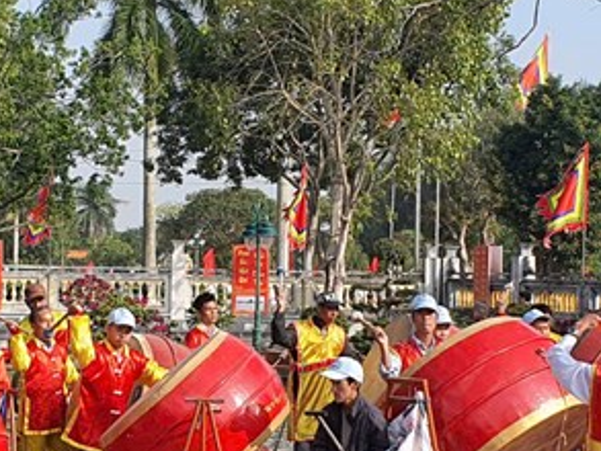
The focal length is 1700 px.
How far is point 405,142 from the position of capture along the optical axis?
3032 cm

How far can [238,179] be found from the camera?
1708 inches

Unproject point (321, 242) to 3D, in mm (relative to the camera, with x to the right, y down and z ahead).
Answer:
(610, 527, 51642)

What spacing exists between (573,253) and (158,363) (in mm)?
36924

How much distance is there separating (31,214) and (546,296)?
28.7 feet

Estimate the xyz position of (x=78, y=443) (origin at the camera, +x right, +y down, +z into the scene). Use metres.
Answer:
(-1.36, 1.34, 10.40)

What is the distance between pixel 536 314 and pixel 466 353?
3.39 m

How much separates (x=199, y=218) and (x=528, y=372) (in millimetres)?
57448

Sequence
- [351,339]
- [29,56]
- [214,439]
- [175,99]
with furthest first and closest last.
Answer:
[175,99], [29,56], [351,339], [214,439]

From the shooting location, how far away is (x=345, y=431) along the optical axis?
8.70 meters

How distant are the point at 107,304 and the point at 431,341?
6525 millimetres

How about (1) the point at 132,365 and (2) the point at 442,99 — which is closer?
(1) the point at 132,365

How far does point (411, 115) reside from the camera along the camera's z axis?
95.8ft

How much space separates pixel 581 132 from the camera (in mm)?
45436

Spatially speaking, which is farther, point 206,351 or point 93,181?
point 93,181

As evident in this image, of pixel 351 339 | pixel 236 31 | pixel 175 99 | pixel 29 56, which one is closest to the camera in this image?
pixel 351 339

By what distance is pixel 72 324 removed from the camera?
11543 millimetres

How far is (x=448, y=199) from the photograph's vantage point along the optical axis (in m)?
55.0

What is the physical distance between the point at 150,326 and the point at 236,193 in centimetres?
4884

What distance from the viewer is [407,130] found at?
29.7m

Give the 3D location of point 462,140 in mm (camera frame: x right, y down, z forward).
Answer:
(2852, -1503, 30202)

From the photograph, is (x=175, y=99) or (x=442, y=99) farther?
(x=175, y=99)

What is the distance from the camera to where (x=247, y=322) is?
1317 inches
